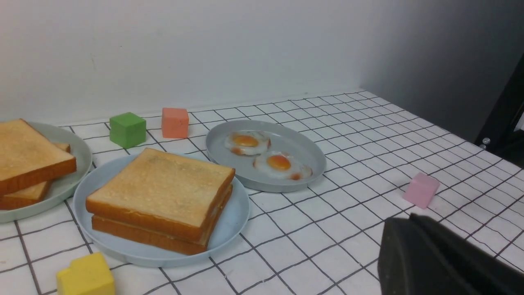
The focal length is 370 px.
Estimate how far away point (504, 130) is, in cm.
81.2
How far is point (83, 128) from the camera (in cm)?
54.4
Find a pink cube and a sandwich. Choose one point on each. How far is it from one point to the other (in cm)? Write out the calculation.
Pink cube: at (421, 191), depth ≈ 53.3 cm
Sandwich: at (163, 189), depth ≈ 38.5 cm
Gap across the image ≈ 33.0 cm
Depth gap = 53.3 - 38.5 = 14.8 cm
Distance = √(gap across the image² + depth gap²) = √(33.0² + 14.8²) = 36.2 cm
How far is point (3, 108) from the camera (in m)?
0.491
